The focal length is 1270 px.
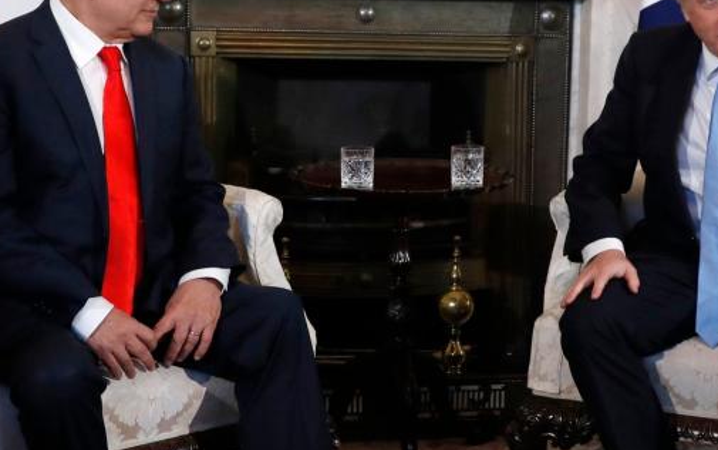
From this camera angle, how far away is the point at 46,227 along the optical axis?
2.35m

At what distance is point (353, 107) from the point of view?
168 inches

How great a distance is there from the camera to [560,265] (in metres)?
2.82

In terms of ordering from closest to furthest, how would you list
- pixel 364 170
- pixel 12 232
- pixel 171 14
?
1. pixel 12 232
2. pixel 364 170
3. pixel 171 14

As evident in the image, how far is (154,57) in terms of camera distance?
2501 millimetres

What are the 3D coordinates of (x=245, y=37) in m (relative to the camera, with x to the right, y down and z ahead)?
(-0.35, -0.58, 3.89)

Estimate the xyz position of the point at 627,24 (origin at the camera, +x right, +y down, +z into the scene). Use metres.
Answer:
(0.84, -0.62, 3.89)

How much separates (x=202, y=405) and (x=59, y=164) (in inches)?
20.6

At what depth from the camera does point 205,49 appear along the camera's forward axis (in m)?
3.89

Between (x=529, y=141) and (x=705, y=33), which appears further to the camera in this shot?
(x=529, y=141)

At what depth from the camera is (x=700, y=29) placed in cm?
262

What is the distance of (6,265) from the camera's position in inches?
89.6

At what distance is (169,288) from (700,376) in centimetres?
107

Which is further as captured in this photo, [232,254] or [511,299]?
[511,299]

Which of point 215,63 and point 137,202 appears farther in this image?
point 215,63

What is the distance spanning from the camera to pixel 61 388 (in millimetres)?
2140

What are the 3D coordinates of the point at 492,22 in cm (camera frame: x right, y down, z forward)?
(42, -64, 396)

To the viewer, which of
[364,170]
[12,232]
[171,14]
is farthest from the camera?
[171,14]

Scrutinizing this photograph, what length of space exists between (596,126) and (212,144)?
1.48 meters

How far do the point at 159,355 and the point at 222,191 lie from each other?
0.41m

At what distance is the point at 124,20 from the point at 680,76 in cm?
118

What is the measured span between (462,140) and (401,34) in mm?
479

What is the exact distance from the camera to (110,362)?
2.27 m
